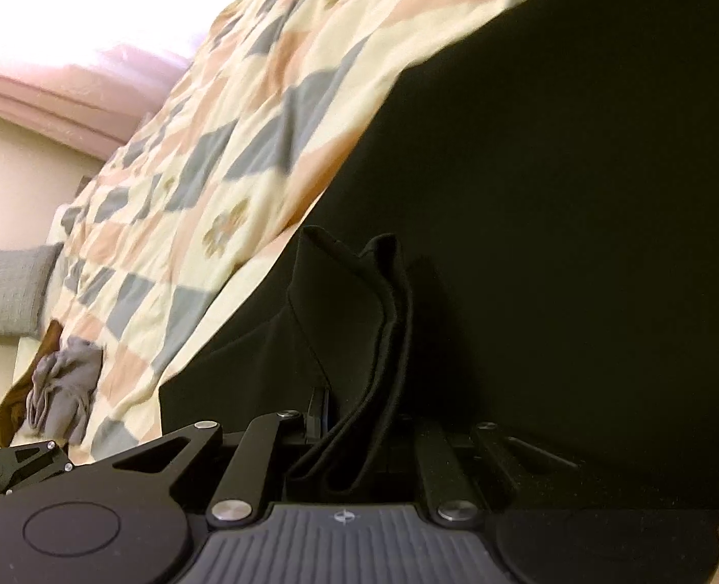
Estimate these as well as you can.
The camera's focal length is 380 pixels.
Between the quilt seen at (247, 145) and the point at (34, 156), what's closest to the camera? the quilt seen at (247, 145)
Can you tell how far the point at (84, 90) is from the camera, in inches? 53.1 inches
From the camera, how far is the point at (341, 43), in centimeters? 34.1 centimeters
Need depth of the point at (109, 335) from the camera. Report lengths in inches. 24.0 inches
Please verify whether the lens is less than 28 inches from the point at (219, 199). yes
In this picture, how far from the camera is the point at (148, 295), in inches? 20.8 inches
